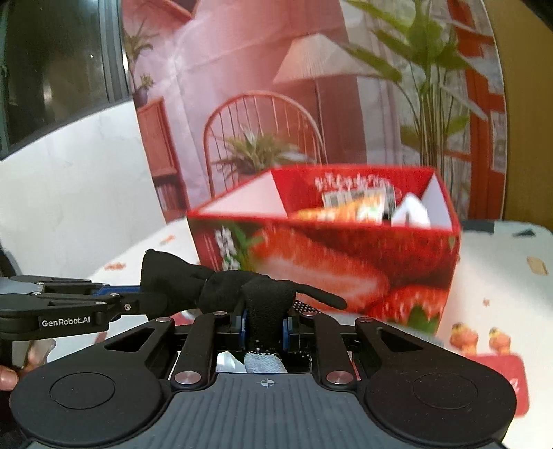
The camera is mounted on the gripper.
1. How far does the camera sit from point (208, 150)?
~0.824 m.
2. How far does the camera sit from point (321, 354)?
~0.068 m.
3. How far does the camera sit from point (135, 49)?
~0.735 m.
